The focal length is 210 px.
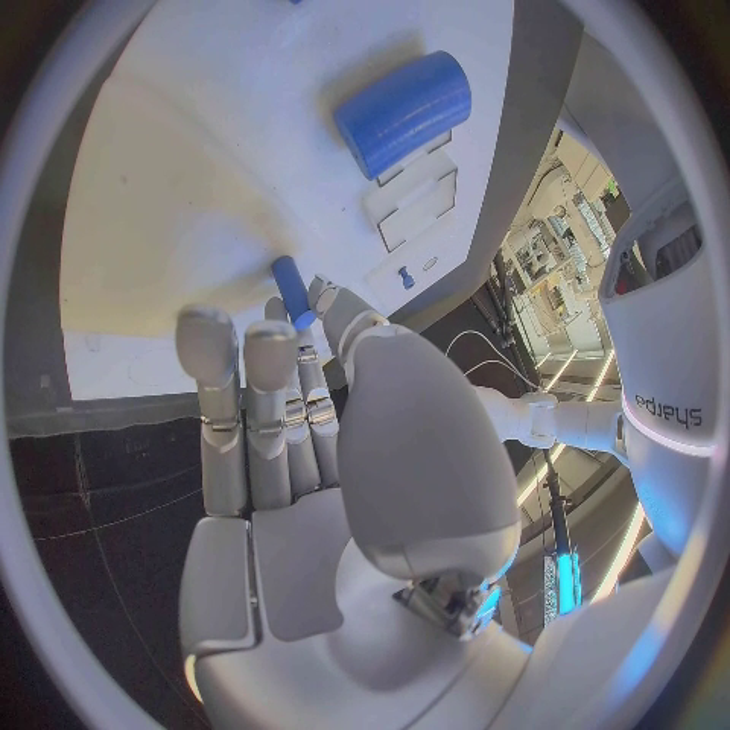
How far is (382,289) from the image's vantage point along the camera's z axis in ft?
0.84

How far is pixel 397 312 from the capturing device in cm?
36.8

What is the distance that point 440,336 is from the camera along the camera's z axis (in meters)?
0.72

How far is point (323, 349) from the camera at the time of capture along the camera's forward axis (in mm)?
341

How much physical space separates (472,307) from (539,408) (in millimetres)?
402

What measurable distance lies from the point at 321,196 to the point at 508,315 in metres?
0.76

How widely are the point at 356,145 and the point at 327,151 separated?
0.103 feet

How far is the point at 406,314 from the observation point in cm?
40.6

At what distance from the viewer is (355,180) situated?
0.362 ft

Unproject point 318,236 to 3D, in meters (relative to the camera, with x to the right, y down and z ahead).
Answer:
(-0.028, -0.074, 0.137)

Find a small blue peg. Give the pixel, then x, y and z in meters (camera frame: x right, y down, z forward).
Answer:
(292,291), at (-0.039, -0.036, 0.119)

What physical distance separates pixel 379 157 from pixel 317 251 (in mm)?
87

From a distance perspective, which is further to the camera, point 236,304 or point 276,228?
point 236,304

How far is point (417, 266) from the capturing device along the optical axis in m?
0.25

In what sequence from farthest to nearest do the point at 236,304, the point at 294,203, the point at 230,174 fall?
the point at 236,304, the point at 294,203, the point at 230,174

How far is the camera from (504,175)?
0.520 ft

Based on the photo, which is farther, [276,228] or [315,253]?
[315,253]

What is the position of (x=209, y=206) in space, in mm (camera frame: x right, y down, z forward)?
(-74, -64, 76)
